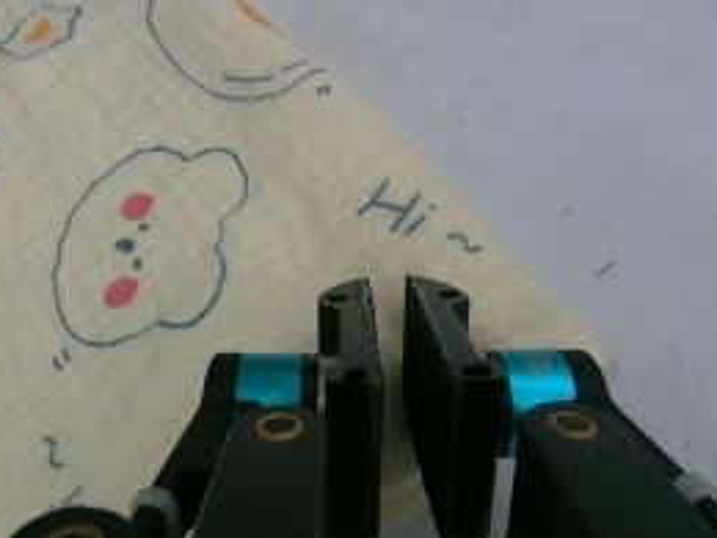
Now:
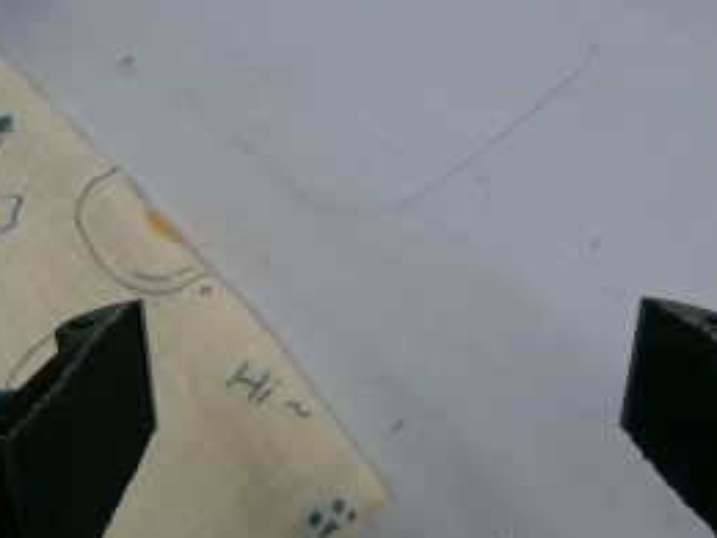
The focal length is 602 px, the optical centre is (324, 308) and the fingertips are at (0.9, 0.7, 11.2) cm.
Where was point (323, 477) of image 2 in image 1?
[511, 334]
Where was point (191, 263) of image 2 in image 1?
[301, 57]
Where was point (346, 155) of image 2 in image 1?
out of view
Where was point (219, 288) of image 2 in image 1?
[341, 87]
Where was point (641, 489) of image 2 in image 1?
out of view
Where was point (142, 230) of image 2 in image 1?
[233, 20]
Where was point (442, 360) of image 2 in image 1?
[670, 179]
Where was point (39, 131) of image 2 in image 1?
out of view
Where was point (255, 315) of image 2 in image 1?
[391, 123]
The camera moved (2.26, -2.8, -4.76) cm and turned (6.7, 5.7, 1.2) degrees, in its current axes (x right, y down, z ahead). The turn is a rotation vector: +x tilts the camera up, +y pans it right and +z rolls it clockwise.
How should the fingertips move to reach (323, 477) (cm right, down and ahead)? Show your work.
In image 1: (511, 334)
Lens distortion: small
Without the rotation = (511, 334) rotated by (-6.7, -5.7, -1.2) degrees = (450, 400)
Disparity in x = 450 - 323 = 127 px
Pixels from centre = 450 - 324 = 126 px
Depth = (focal length × move right - pixels from centre × move ahead) / disparity = (602 × 2.26 - 126 × (-4.76)) / 127 = (1360.52 - (-599.76)) / 127 = 1960.28 / 127 = 15.4 cm
Right of the camera = (x - centre x) × depth / focal length = (323 - 324) × 15.4 / 602 = 0.0 cm
Down from the camera = (y - centre y) × depth / focal length = (477 - 308) × 15.4 / 602 = 4.3 cm
From the fingertips = (right, down, depth) - fingertips = (0.0, 4.3, 15.4) - (0.9, 0.7, 11.2) = (-0.9, 3.6, 4.2) cm
Between the fingers? no
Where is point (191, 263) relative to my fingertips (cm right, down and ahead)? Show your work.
In image 1: (301, 57)
Lens distortion: small
Without the rotation = (301, 57) rotated by (-6.7, -5.7, -1.2) degrees = (238, 135)
Disparity in y = 135 - 263 = -128 px
Pixels from centre = 135 - 308 = -173 px
Depth = (focal length × move down - pixels from centre × move ahead) / disparity = (602 × (-2.8) - (-173) × (-4.76)) / (-128) = (-1685.6 - 823.48) / (-128) = -2509.08 / (-128) = 19.6 cm
Right of the camera = (x - centre x) × depth / focal length = (191 - 324) × 19.6 / 602 = -4.3 cm
Down from the camera = (y - centre y) × depth / focal length = (263 - 308) × 19.6 / 602 = -1.5 cm
From the fingertips = (right, down, depth) - fingertips = (-4.3, -1.5, 19.6) - (0.9, 0.7, 11.2) = (-5.2, -2.2, 8.4) cm
Between the fingers? no
